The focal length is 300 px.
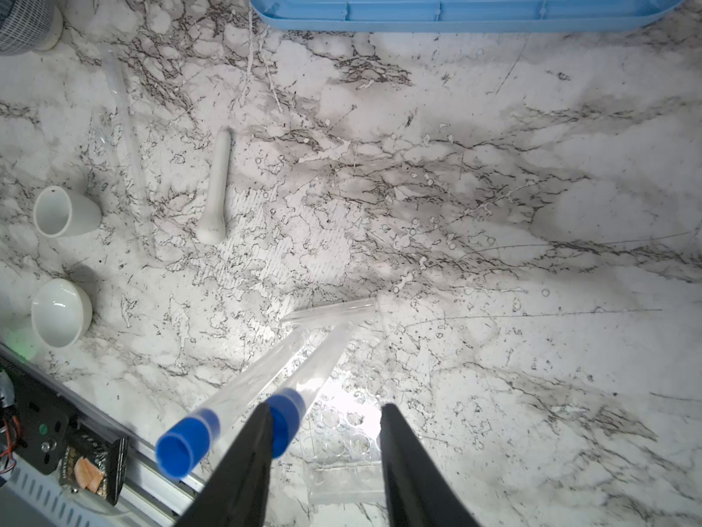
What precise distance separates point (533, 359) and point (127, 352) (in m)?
0.369

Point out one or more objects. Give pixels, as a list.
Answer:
- clear rod [129, 135]
- clear rack [344, 438]

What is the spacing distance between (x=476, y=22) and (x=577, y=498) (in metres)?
0.347

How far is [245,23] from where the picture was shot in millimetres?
262

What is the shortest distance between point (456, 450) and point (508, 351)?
85mm

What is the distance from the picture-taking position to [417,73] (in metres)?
0.245

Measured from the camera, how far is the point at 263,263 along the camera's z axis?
26.5 centimetres

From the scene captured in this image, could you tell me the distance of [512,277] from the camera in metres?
0.241

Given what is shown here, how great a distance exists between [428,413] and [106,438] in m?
0.307

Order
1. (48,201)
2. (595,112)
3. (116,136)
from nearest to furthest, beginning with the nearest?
(595,112) → (48,201) → (116,136)

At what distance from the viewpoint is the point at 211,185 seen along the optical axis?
0.255 meters

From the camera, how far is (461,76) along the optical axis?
0.242 metres

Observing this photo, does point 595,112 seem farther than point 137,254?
No

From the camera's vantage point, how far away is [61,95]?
28.8 cm

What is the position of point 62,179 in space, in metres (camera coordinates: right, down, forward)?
(-0.310, -0.084, 0.290)

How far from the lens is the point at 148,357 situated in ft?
0.923

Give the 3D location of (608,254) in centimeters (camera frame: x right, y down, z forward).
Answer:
(18.9, -0.7, 23.3)

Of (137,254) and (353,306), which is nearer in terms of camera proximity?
(353,306)
